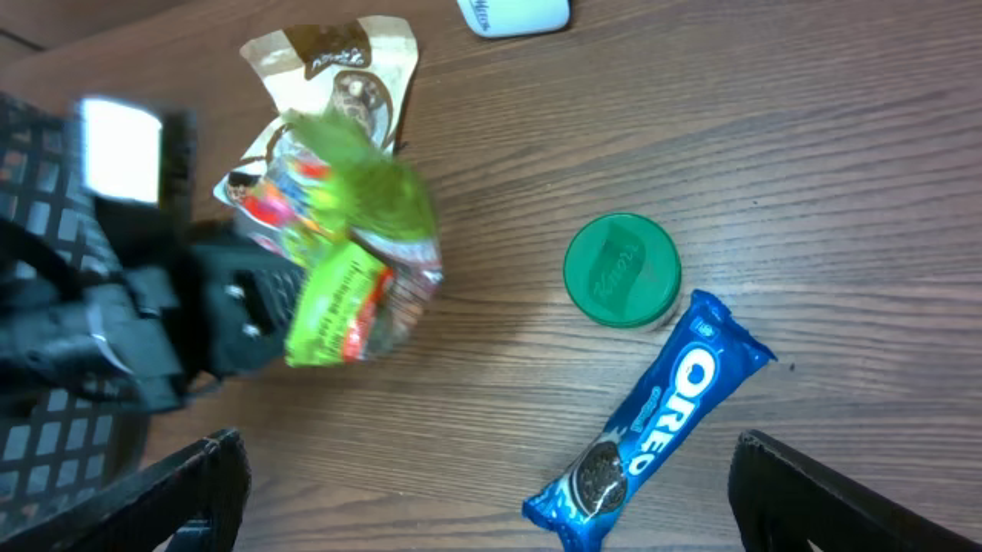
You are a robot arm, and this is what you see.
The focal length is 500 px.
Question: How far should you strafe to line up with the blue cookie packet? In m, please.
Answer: 0.134 metres right

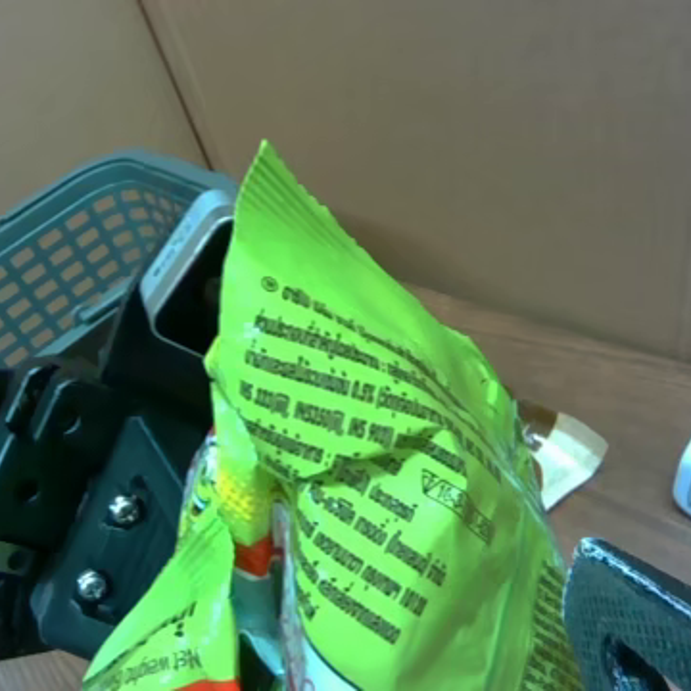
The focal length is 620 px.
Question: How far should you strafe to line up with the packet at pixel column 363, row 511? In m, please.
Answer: 0.015 metres right

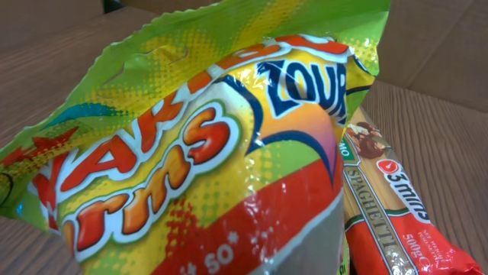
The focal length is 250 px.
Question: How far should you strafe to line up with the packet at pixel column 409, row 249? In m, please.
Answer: 0.114 metres right

